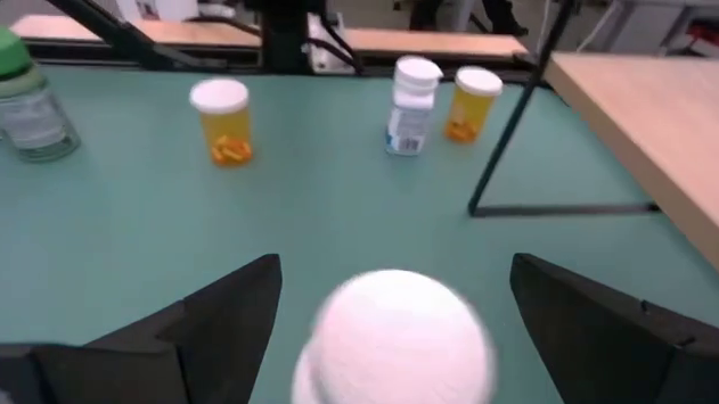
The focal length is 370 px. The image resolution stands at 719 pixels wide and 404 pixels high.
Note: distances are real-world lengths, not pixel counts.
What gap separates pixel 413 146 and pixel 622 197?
0.214 m

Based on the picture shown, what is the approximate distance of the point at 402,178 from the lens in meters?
0.348

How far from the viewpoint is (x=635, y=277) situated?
295mm

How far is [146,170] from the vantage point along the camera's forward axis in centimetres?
32.2

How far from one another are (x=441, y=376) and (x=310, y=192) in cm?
24.0

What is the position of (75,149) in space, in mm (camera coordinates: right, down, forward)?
(-256, -47, 330)

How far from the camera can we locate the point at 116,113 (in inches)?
14.54

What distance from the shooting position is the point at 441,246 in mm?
297

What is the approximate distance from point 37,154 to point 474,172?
390 mm

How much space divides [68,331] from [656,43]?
11.618ft

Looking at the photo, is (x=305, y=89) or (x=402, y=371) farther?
(x=305, y=89)

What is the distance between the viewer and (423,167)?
361 millimetres

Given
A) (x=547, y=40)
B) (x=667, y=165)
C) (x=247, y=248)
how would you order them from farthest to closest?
(x=247, y=248) → (x=547, y=40) → (x=667, y=165)

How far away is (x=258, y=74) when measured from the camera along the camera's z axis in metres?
0.442

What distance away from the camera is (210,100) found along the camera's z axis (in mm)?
298

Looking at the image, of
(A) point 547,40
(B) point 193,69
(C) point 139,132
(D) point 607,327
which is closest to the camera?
(D) point 607,327

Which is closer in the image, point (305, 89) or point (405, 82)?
point (405, 82)

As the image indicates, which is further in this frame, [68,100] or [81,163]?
[68,100]

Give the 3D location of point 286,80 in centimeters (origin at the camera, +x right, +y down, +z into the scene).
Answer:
(-8.7, -14.5, 43.9)

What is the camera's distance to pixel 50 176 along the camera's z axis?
305 mm

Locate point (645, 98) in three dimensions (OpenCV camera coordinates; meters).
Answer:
(0.151, -0.055, 0.193)

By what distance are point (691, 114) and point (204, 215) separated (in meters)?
0.317

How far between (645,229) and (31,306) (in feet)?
1.584
